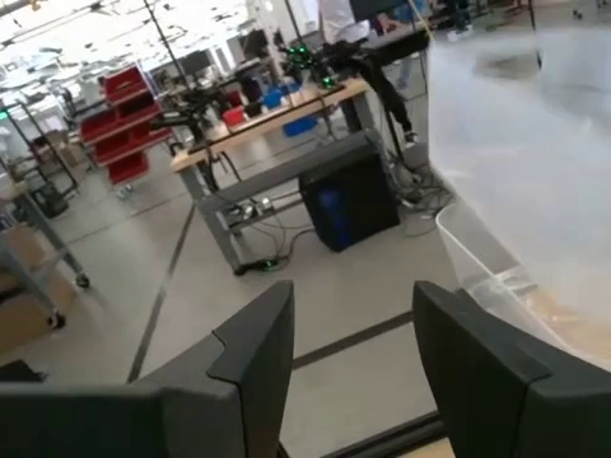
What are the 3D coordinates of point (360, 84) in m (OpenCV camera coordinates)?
(0.317, -0.824, 2.347)

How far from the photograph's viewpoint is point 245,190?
250.9cm

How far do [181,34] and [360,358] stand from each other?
11.466ft

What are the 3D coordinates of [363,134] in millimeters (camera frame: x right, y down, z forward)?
(340, -555, 2410)

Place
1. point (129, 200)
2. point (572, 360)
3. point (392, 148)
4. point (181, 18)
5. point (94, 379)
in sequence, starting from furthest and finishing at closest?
1. point (129, 200)
2. point (181, 18)
3. point (392, 148)
4. point (94, 379)
5. point (572, 360)

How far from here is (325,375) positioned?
1.72 m

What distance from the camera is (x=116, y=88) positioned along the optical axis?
16.299 ft

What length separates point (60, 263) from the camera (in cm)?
335.6

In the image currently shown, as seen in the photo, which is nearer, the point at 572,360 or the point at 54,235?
the point at 572,360

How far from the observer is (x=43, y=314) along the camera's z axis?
292.5cm

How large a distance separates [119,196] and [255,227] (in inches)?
122.72

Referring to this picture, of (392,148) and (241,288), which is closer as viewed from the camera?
(241,288)

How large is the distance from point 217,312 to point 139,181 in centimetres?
374.5

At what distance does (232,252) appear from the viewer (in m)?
2.70

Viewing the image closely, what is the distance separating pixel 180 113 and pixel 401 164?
1.53 meters

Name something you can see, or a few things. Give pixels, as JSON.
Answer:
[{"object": "clear baskets", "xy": [568, 229]}]

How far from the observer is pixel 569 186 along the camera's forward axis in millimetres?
314

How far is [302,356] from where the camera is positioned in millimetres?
1857
